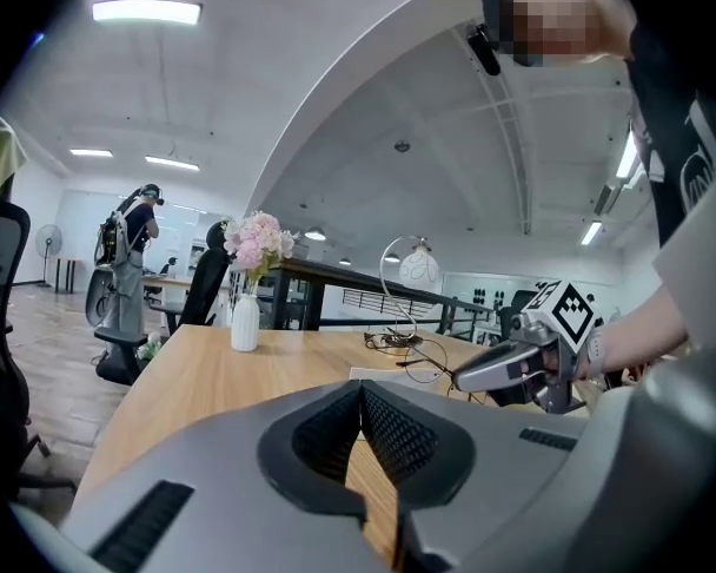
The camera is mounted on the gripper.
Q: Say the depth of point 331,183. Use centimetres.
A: about 358.5 centimetres
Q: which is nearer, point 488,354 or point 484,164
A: point 488,354
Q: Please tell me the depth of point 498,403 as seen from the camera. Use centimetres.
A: about 17.7 centimetres
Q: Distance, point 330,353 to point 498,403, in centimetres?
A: about 38.7 centimetres
